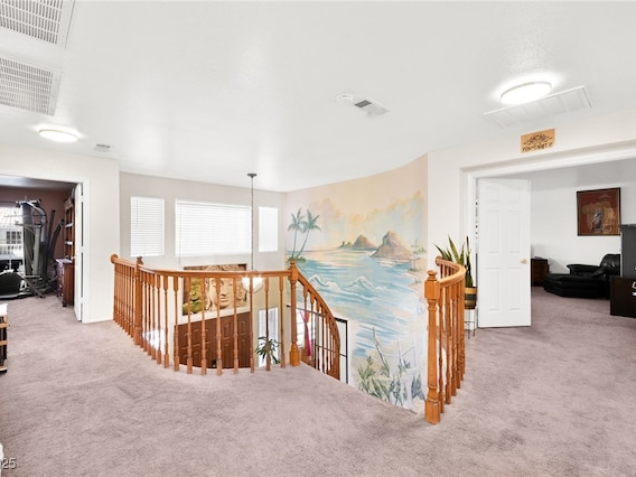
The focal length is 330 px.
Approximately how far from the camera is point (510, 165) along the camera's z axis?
3964 millimetres

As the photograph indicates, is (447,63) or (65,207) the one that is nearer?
(447,63)

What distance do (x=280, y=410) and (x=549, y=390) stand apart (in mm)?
2170

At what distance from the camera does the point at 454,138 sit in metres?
3.95

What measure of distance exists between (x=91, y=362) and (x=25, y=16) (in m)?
2.96

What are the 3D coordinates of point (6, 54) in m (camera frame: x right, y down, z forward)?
(-2.03, -1.20, 2.10)

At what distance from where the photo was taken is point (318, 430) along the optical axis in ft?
7.17

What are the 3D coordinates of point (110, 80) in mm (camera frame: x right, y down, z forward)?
(-1575, -1200, 2461)

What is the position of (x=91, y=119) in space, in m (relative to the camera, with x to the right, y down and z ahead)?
(-2.28, -1.20, 3.26)

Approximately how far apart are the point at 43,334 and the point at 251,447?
3.76 m

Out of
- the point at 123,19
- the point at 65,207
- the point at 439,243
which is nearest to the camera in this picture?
the point at 123,19

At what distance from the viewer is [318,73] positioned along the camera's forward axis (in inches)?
94.4

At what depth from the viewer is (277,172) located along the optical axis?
234 inches

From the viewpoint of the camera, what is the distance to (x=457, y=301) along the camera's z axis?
283 cm

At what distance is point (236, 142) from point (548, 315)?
5293mm

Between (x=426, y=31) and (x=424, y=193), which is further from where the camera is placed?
(x=424, y=193)

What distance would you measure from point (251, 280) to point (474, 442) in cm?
215

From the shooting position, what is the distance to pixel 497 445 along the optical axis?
6.69ft

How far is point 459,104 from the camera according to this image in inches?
118

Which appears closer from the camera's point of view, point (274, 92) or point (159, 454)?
point (159, 454)

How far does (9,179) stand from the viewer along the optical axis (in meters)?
6.12

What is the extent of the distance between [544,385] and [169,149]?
4.84m

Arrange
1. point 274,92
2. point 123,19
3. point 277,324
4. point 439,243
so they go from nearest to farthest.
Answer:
point 123,19
point 274,92
point 439,243
point 277,324
